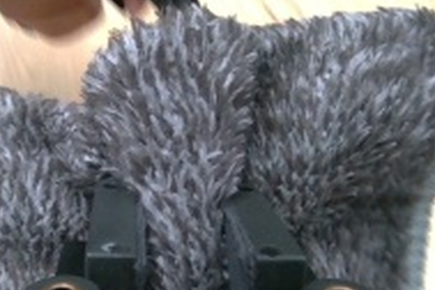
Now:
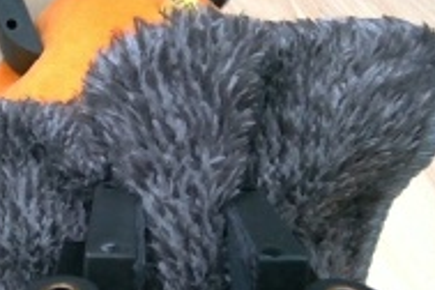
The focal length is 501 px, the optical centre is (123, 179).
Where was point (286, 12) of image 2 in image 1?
hidden
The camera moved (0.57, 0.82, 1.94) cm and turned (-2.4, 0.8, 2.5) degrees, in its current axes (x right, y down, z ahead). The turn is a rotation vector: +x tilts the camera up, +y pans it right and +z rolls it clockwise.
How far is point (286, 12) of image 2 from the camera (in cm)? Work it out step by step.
In image 1: hidden, so can't triangulate
Depth ≈ 33.7 cm
